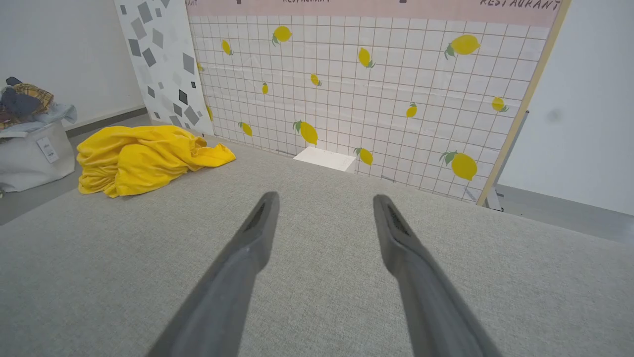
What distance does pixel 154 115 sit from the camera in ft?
4.795

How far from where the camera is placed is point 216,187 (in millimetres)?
394

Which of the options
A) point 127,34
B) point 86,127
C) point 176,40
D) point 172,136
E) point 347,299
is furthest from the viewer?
point 86,127

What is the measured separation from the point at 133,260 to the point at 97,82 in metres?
1.893

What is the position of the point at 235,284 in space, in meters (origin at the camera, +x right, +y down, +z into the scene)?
(-0.024, 0.032, 0.072)

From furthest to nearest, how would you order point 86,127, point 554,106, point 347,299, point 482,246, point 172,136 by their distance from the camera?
point 86,127 → point 554,106 → point 172,136 → point 482,246 → point 347,299

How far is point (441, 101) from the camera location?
76.1 centimetres

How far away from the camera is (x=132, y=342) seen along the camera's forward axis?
203 mm

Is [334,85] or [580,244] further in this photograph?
[334,85]

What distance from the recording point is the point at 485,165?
0.789m

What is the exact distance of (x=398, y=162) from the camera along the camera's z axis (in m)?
0.919

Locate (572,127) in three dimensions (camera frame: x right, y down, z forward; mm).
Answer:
(854, -168, 783)

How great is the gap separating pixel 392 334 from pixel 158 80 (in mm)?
1560

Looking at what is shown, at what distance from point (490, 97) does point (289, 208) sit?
0.702 metres

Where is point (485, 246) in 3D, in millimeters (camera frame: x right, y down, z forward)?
(209, 86, 300)

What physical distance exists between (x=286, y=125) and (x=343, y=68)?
1.161ft

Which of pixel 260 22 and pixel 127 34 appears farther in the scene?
pixel 127 34

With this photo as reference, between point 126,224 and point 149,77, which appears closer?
point 126,224

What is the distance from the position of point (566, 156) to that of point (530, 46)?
0.478 metres

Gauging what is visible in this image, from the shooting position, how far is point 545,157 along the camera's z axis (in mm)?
860

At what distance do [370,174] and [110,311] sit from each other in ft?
2.904

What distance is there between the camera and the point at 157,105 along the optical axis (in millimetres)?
1400

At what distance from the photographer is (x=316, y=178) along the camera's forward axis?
429 millimetres
